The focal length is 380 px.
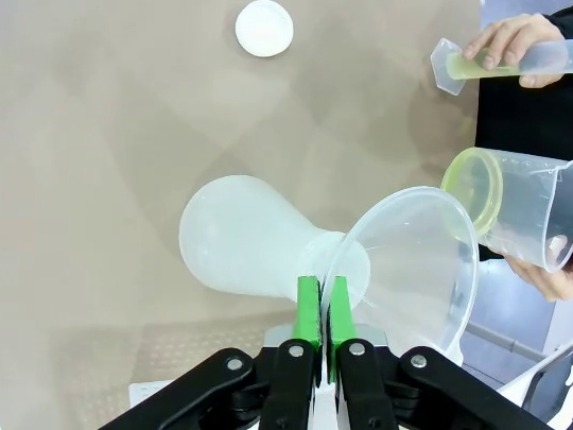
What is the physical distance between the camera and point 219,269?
34.2 centimetres

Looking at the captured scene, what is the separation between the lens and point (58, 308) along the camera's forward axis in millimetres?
287

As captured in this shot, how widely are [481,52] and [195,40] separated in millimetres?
307

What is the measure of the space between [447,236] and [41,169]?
11.58 inches

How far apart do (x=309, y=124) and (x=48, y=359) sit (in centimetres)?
33.6

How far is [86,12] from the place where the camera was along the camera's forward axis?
0.844 ft

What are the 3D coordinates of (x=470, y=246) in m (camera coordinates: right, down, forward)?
(0.087, 0.015, 0.167)

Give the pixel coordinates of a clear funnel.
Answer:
(418,263)

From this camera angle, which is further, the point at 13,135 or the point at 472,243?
the point at 13,135

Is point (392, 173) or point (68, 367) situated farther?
point (392, 173)

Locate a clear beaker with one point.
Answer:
(530, 206)

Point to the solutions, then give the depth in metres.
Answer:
(472, 188), 0.313 metres

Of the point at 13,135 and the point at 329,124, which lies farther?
the point at 329,124

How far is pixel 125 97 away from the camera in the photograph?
0.946ft

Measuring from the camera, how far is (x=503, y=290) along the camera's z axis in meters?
2.287

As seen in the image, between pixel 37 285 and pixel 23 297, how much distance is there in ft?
0.062

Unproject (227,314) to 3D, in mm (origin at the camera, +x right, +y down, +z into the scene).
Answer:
(-58, 97, 362)

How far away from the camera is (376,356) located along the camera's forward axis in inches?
3.85

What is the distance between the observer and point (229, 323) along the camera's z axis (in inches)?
14.34

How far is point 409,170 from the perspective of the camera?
0.437 meters
